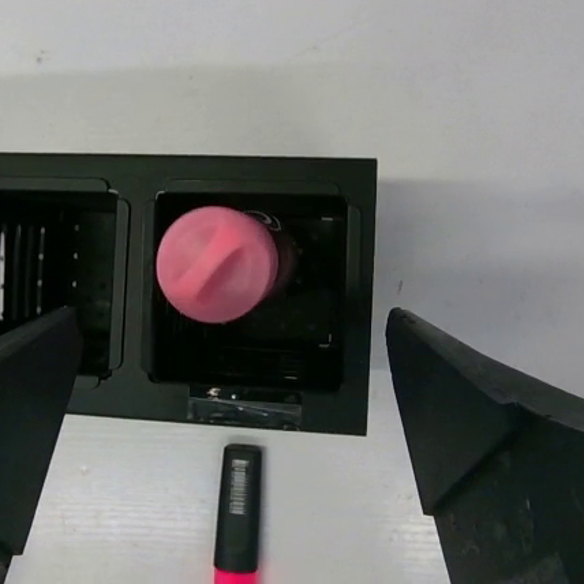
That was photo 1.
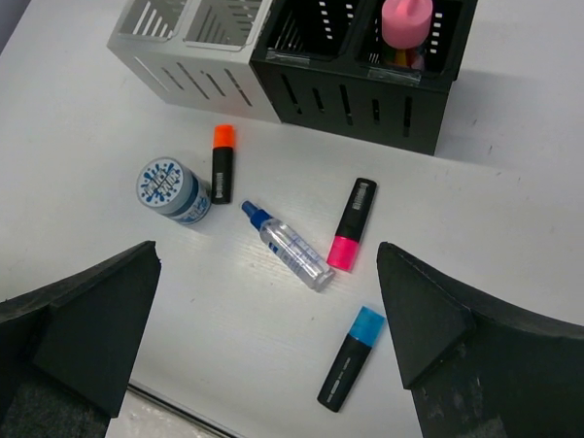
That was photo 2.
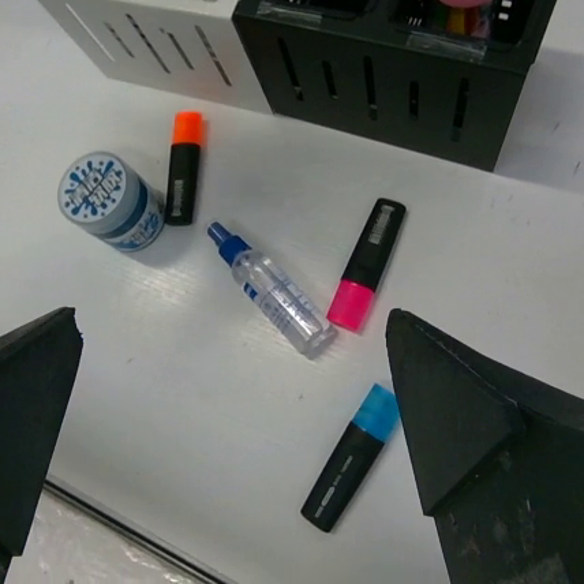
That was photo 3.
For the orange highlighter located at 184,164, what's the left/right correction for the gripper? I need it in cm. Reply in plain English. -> About 5.5 cm left.
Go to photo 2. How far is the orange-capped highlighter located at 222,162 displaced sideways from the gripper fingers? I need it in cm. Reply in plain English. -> Looks like 7.1 cm left.
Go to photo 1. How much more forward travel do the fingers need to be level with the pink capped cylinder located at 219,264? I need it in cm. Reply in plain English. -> About 3.4 cm, forward only.
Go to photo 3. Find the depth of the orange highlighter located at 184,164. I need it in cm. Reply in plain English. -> Around 46.7 cm.
